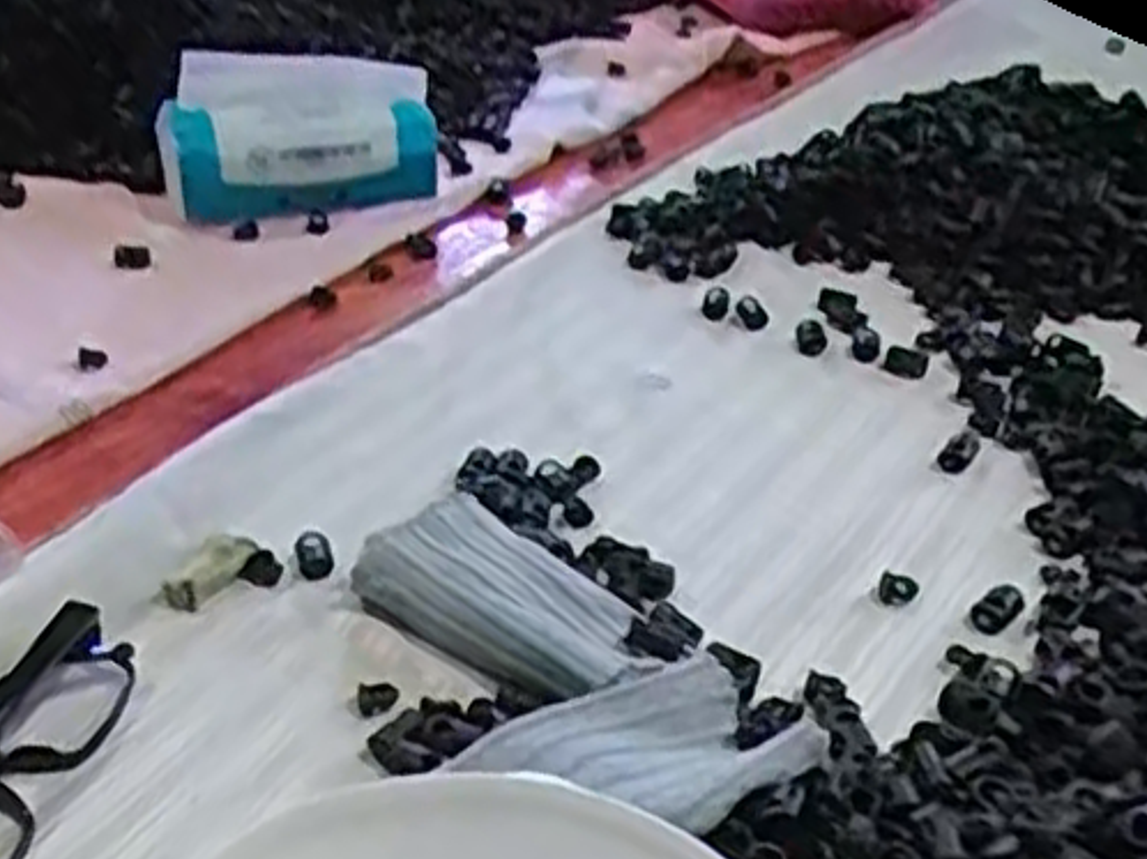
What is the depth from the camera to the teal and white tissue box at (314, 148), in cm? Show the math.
Edge pixels: (156, 138), (438, 138)
Real span across the view ≈ 16.9 cm
Span in the image = 438 - 156 = 282 px
Focal length ≈ 1410 px
Distance = focal length · real span / span in the image = 1410 · 16.9 / 282 = 84.5 cm
